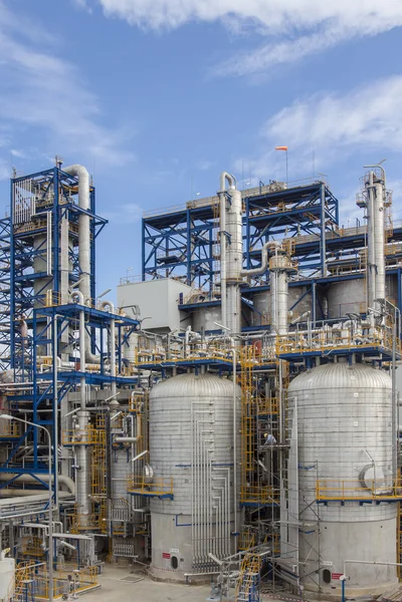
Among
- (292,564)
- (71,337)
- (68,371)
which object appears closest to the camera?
(292,564)

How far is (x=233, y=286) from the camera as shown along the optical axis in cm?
5025

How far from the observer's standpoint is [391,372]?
1478 inches

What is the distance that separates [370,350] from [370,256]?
25.4m

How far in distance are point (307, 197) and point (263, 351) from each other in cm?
3422

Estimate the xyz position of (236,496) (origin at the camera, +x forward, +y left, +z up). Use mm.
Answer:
(37750, -1882, -10310)

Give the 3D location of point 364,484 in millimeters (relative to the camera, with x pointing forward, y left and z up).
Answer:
(33156, -7566, -8497)

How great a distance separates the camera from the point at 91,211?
7194 cm

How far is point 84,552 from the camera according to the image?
39875mm

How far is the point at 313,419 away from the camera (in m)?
34.4

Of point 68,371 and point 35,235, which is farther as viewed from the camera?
point 35,235

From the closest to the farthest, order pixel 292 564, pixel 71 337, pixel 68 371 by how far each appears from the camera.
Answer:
pixel 292 564 → pixel 68 371 → pixel 71 337

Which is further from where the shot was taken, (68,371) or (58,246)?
(58,246)

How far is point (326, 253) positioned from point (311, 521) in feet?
145

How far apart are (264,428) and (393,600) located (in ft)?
37.0

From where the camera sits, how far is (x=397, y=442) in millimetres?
36594

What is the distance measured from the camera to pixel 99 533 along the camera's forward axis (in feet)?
138

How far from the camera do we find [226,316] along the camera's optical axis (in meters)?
50.2

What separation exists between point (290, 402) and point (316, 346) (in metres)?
3.10

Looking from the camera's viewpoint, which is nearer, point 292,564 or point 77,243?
point 292,564

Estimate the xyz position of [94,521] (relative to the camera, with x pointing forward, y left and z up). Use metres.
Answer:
(42.16, 6.25, -12.99)

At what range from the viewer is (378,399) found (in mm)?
34250

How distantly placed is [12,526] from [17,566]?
7.22 feet
